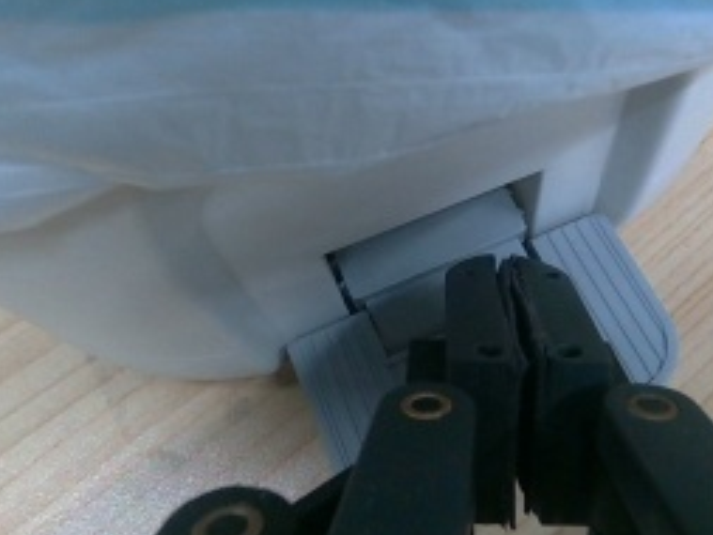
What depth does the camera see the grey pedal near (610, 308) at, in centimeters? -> 11.1 centimeters, roughly.
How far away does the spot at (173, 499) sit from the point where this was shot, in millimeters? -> Somewhere near 122 millimeters.
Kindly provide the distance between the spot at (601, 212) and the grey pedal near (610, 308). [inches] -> Around 0.9 inches.
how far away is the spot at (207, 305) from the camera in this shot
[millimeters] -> The depth is 95 millimeters.
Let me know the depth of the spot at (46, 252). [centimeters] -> Looks like 7.4 centimeters.
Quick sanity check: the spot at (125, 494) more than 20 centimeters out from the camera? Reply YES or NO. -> NO
